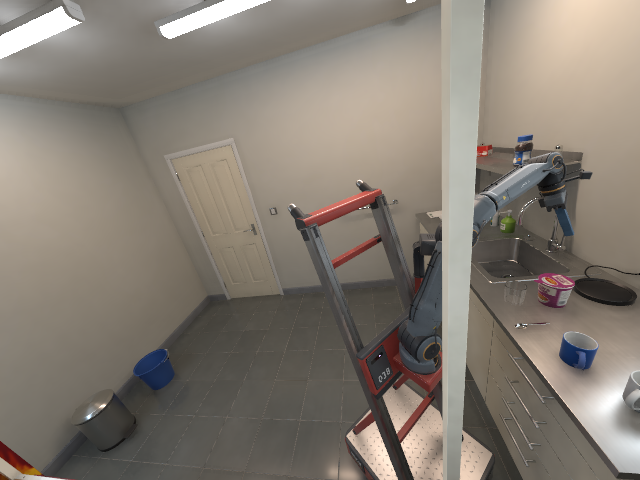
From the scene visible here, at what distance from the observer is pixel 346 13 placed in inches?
63.80

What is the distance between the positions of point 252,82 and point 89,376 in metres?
2.996

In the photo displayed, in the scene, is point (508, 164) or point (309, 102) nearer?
point (508, 164)

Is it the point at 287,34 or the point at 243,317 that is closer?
the point at 287,34

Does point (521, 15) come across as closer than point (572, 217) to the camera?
No

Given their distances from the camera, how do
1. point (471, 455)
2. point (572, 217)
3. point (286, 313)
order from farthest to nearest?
point (286, 313)
point (572, 217)
point (471, 455)

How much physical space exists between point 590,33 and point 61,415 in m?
4.055

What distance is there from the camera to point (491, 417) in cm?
143.6

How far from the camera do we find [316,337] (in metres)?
2.342

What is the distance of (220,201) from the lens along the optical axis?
9.011 feet

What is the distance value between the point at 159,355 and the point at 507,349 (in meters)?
2.857

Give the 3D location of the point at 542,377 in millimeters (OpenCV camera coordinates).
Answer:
(767, 474, 781)

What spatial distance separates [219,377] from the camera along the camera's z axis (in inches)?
84.07

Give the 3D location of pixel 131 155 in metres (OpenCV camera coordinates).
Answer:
(-2.114, -0.948, 2.540)

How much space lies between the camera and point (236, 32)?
155.0cm

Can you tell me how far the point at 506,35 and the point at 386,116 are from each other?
0.924m

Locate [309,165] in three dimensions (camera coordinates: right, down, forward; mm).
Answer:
(-112, -797, 2422)

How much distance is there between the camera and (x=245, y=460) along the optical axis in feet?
4.910

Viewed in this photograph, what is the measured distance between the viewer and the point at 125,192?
2422 mm

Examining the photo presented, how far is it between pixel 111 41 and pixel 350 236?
93.76 inches

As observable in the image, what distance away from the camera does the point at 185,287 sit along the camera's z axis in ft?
9.916

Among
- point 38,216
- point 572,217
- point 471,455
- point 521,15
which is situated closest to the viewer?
point 471,455

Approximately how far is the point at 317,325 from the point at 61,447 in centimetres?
217.3
